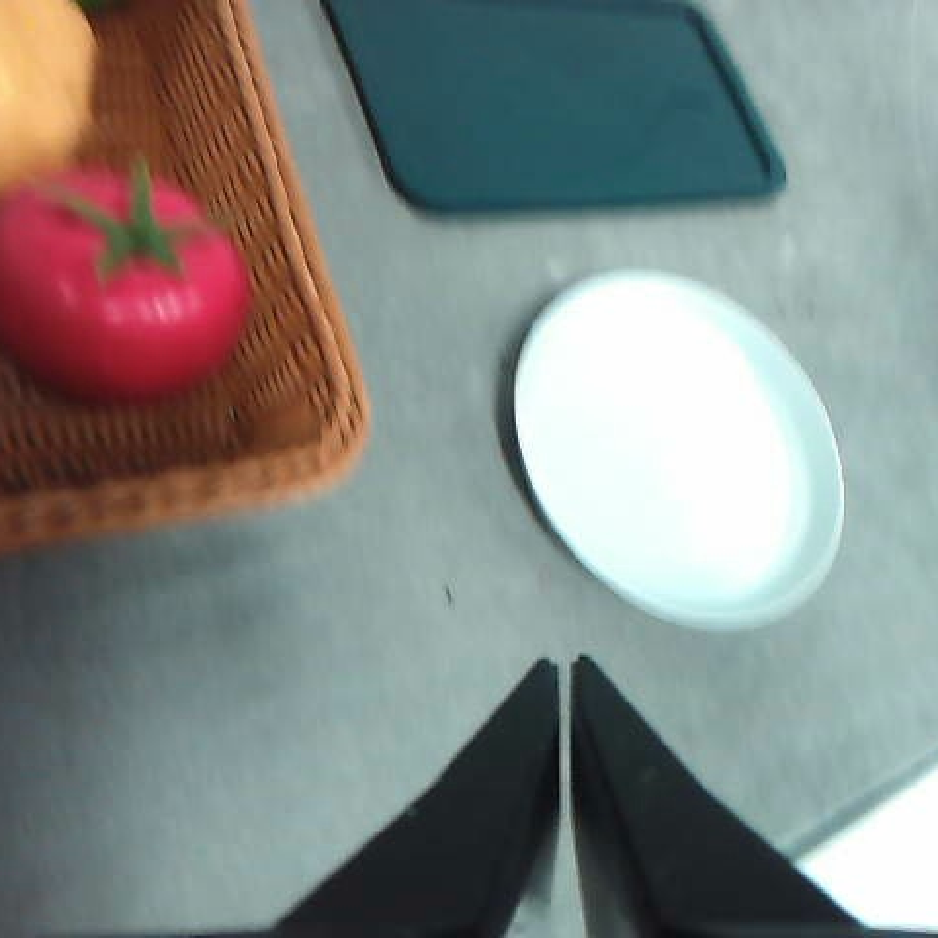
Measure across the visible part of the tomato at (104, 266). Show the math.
Actual size ≈ 7.5 cm
Edges: (75, 173), (147, 398)
Size in the image = √((147 - 75)² + (398 - 173)²) = 236 px
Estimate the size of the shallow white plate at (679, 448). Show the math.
Actual size ≈ 18.9 cm
Edges: (563, 296), (795, 605)
Size in the image = √((795 - 563)² + (605 - 296)²) = 386 px
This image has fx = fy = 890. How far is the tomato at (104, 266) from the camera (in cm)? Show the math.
Depth = focal length × actual size / size in the image = 890 × 7.5 / 236 = 28.3 cm
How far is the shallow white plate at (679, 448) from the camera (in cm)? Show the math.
Depth = focal length × actual size / size in the image = 890 × 18.9 / 386 = 43.6 cm
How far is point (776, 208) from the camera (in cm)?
56.2
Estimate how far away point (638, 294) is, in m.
0.46
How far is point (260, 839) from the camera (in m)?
0.31
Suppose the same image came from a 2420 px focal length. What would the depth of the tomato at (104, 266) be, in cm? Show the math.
Depth = focal length × actual size / size in the image = 2420 × 7.5 / 236 = 76.9 cm
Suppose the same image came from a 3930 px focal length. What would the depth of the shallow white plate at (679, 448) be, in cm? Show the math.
Depth = focal length × actual size / size in the image = 3930 × 18.9 / 386 = 192.4 cm
